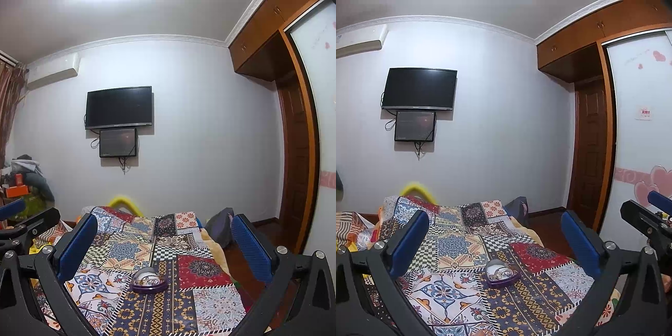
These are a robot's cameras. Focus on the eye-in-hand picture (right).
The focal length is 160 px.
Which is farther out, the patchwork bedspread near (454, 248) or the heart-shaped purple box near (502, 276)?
The patchwork bedspread
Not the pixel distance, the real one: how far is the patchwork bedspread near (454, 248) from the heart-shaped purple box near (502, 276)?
0.21 metres
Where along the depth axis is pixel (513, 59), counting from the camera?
1.67 metres
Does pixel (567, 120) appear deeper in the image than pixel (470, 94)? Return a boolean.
True
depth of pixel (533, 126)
1.92 metres
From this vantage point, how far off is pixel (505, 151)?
1.80 metres
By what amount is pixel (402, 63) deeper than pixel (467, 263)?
0.70 metres
